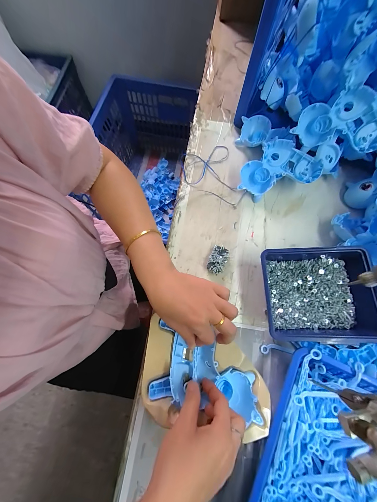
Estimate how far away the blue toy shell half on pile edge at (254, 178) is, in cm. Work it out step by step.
Endpoints: (237, 187), (263, 164)
Physical size ≈ 7.3 cm
Size in pixels = √((263 - 237)² + (187 - 164)²) = 35 px
Focal length ≈ 180 px
Distance from the camera = focal length × physical size / size in pixels = 180 × 7.3 / 35 = 37.5 cm
